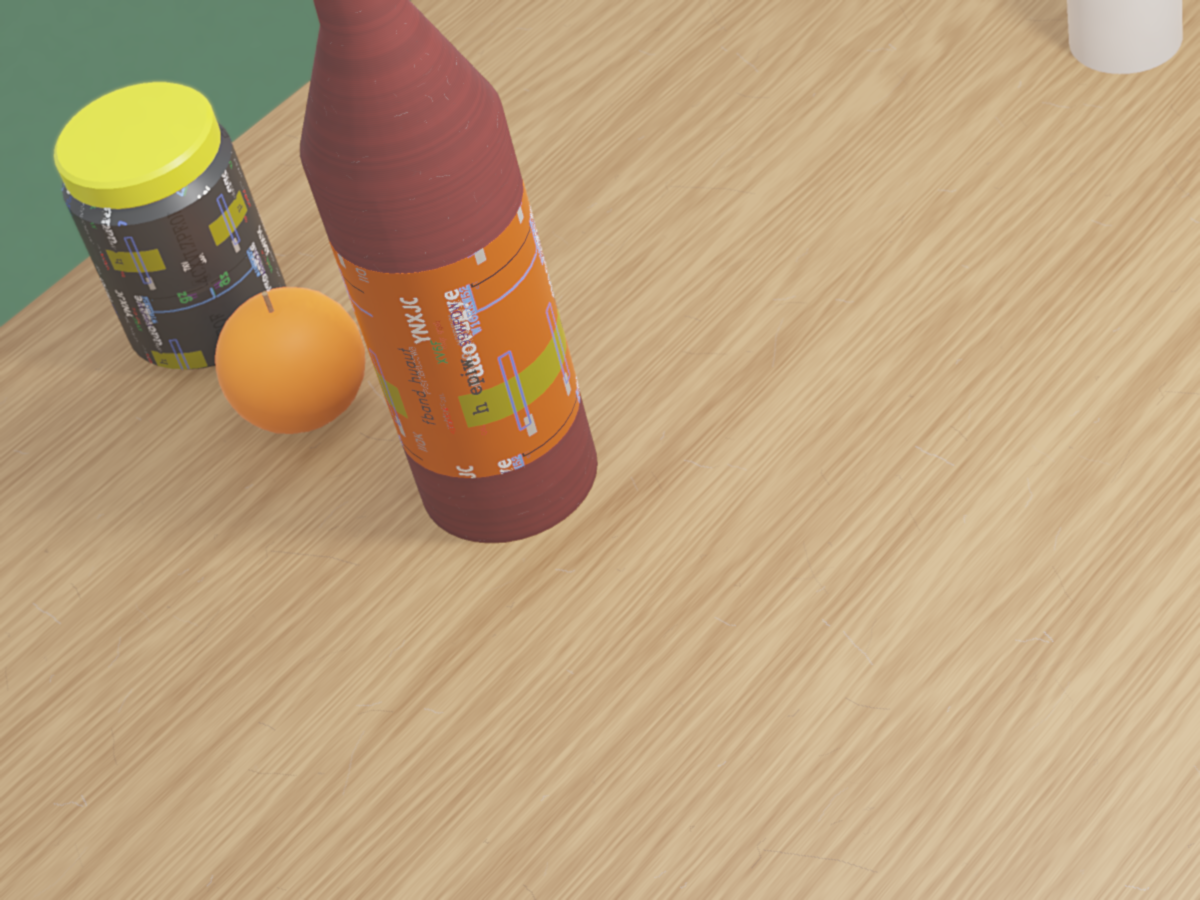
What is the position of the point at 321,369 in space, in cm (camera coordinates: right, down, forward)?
(-11.7, -3.4, 97.6)

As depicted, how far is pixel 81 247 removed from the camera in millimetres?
2616

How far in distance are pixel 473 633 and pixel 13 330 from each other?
1.050 feet

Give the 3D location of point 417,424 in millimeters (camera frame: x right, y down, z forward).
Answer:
(-71, -10, 906)

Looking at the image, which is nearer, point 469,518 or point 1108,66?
point 469,518

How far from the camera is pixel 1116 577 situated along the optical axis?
0.876m

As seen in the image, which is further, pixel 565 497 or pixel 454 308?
pixel 565 497

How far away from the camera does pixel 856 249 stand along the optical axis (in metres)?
1.029

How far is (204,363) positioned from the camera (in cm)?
104.5

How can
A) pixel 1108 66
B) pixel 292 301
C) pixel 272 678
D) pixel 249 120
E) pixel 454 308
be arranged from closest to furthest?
pixel 454 308 → pixel 272 678 → pixel 292 301 → pixel 1108 66 → pixel 249 120

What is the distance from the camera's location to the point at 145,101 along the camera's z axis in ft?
3.319

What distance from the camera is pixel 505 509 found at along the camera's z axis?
0.932 m

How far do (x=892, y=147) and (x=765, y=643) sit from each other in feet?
0.962

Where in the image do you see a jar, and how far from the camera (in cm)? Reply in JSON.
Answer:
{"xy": [165, 219], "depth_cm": 98.7}

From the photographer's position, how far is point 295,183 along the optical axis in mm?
1138

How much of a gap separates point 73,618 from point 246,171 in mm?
285

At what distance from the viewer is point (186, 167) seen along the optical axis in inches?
38.66

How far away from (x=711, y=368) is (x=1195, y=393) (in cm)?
20.2
